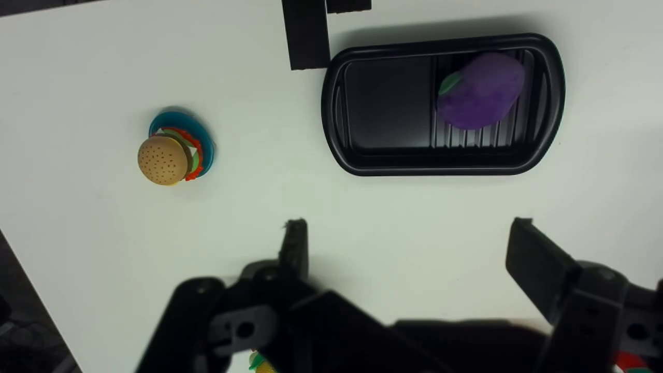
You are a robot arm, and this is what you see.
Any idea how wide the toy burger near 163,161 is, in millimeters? Close to 87 mm.
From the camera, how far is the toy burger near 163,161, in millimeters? The toy burger near 163,161 sits about 494 mm away.
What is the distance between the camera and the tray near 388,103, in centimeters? I'd say 46.3 cm.
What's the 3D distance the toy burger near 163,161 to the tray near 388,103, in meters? ~0.297 m
